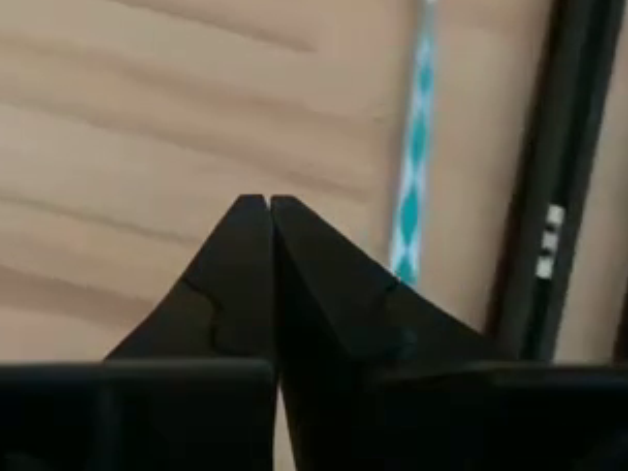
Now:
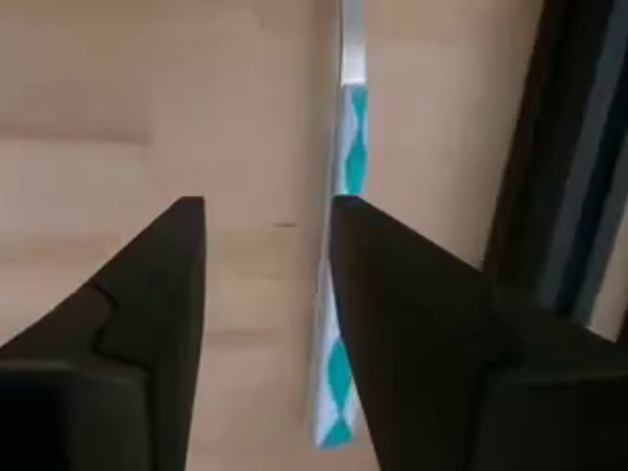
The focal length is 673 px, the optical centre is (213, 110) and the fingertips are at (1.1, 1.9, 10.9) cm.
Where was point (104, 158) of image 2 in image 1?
[289, 54]
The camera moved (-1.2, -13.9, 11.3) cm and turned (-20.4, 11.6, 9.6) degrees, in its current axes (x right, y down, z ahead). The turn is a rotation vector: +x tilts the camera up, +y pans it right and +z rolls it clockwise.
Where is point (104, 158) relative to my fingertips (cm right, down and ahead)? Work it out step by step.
Same point in image 1: (289, 54)
Lens distortion: small
With the camera's turn undone = (289, 54) rotated by (20.4, -11.6, -9.6) degrees = (119, -207)
Disparity in y = -207 − 158 = -365 px
Pixels from centre = -207 − 110 = -317 px
Depth = (focal length × move down − pixels from centre × move ahead) / disparity = (673 × (-13.9) − (-317) × 11.3) / (-365) = (-9354.7 − (-3582.1)) / (-365) = -5772.6 / (-365) = 15.8 cm
Right of the camera = (x − centre x) × depth / focal length = (104 − 213) × 15.8 / 673 = -2.6 cm
Down from the camera = (y − centre y) × depth / focal length = (158 − 110) × 15.8 / 673 = 1.1 cm
From the fingertips = (right, down, depth) − fingertips = (-2.6, 1.1, 15.8) − (1.1, 1.9, 10.9) = (-3.7, -0.8, 4.9) cm
Is that point where the fingertips would close? no
